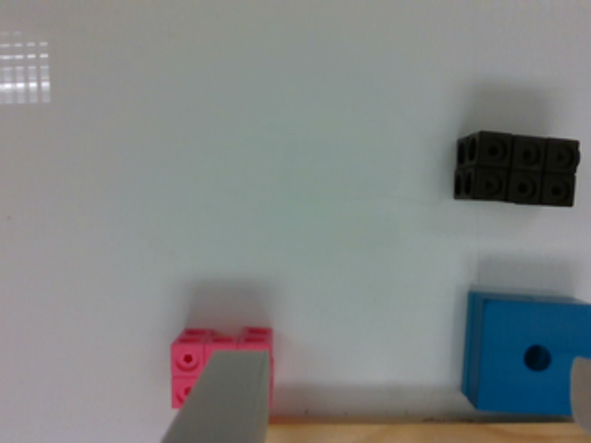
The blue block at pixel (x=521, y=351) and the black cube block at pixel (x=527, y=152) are 12.0 cm apart.
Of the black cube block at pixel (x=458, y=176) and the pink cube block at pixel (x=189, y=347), the pink cube block is taller.
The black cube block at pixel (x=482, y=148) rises 3.8 cm from the table.
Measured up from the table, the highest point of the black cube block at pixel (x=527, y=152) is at 3.8 cm.
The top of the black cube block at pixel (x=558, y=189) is 3.6 cm above the table.
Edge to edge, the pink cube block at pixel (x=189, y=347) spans 1.9 cm.
